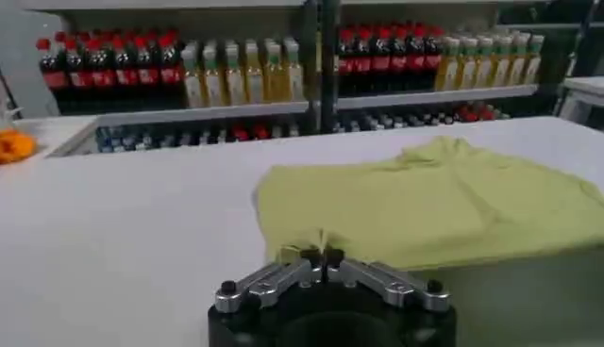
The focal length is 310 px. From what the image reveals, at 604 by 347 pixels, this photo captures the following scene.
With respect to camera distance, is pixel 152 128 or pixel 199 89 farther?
pixel 152 128

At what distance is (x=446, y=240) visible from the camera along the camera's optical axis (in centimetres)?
38.1

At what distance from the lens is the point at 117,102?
106.5 cm

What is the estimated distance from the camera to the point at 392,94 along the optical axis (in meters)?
1.212

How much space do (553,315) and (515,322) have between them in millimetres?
42

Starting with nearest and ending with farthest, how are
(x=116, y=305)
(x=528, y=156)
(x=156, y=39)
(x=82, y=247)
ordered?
1. (x=116, y=305)
2. (x=82, y=247)
3. (x=528, y=156)
4. (x=156, y=39)

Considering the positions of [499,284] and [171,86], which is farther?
[171,86]

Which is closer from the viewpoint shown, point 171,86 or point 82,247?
point 82,247

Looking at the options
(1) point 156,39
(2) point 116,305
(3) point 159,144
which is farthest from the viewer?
(3) point 159,144

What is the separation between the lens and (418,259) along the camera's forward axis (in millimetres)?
353

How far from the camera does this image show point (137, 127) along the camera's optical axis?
1265 millimetres

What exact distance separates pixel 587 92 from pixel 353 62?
834 mm

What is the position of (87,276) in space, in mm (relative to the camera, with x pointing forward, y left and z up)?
(338, 236, -109)

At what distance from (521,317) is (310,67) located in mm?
957

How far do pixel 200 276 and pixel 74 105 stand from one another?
102.6cm

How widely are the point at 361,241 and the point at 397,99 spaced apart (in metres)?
0.961

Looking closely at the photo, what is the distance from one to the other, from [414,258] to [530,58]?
1.339 m

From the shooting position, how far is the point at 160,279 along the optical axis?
1.098 ft

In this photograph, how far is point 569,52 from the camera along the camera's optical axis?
1.176m

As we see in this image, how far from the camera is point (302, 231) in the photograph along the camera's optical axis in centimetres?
40.3

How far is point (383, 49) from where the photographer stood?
1152 mm

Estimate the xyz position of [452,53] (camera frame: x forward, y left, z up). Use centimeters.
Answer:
(119.4, -57.7, 48.0)

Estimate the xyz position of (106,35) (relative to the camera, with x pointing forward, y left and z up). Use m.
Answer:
(1.051, 0.670, 0.485)
